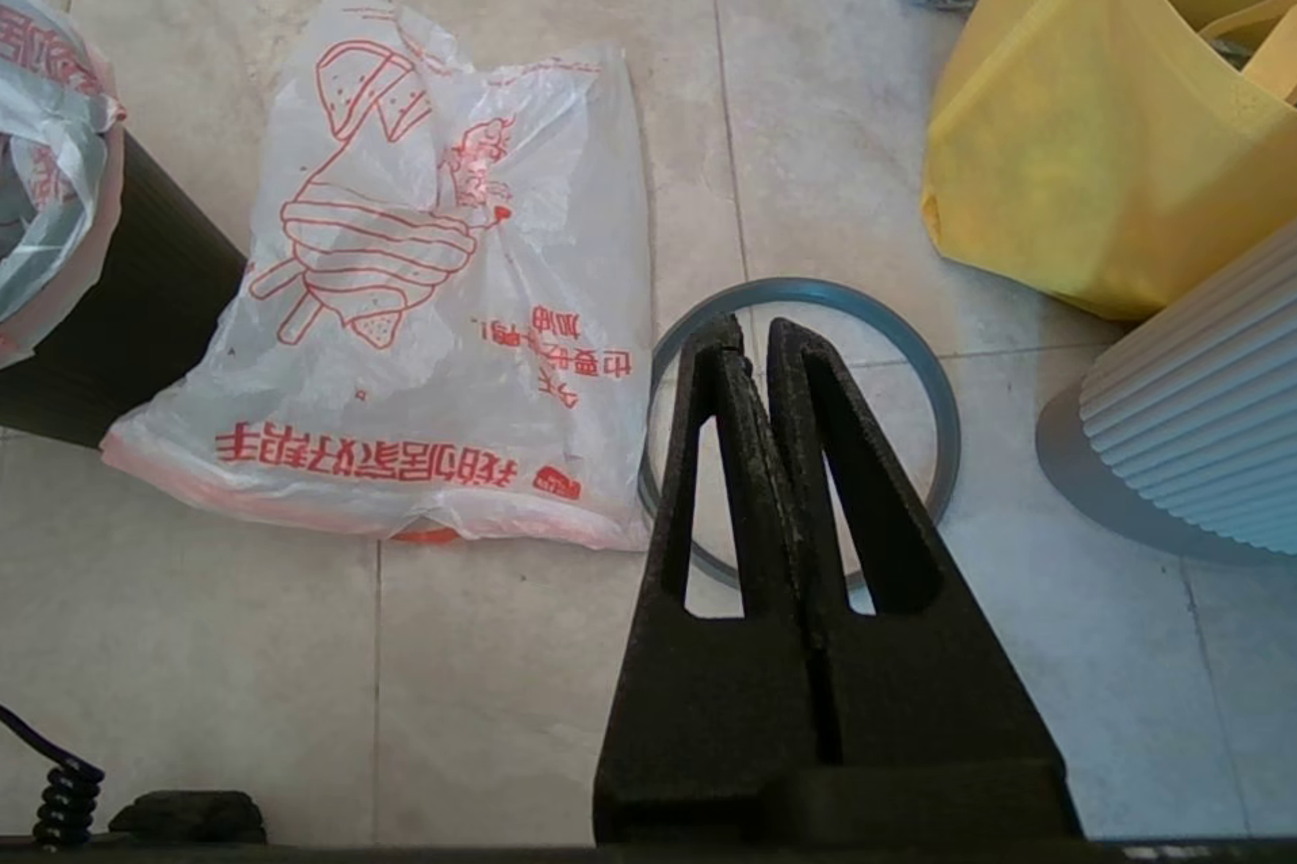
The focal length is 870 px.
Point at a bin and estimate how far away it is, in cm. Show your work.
Position in the image: (149, 297)
Edge pixels: (20, 431), (195, 206)
Apparent span = sqrt((195 - 20)**2 + (431 - 206)**2) = 285 px
True span ~ 19.1 cm
Distance = focal length * true span / apparent span = 870 * 19.1 / 285 = 58.3 cm
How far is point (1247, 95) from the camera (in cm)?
40.6
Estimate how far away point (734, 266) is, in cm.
73.6
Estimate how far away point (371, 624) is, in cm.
64.9
